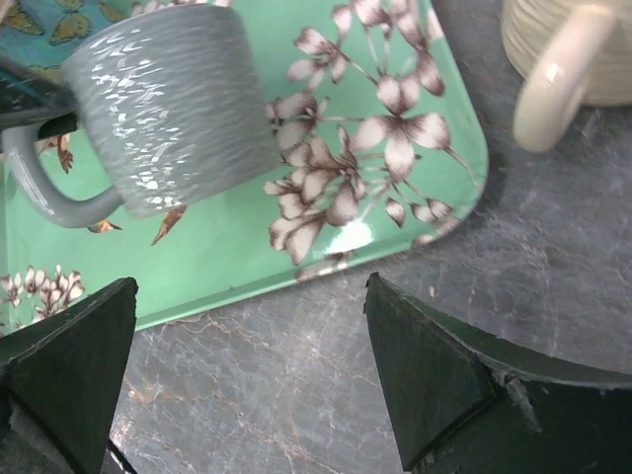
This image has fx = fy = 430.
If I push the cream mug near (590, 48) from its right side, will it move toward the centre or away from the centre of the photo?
toward the centre
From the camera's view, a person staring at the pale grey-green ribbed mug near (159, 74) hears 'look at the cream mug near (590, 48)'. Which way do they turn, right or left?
right
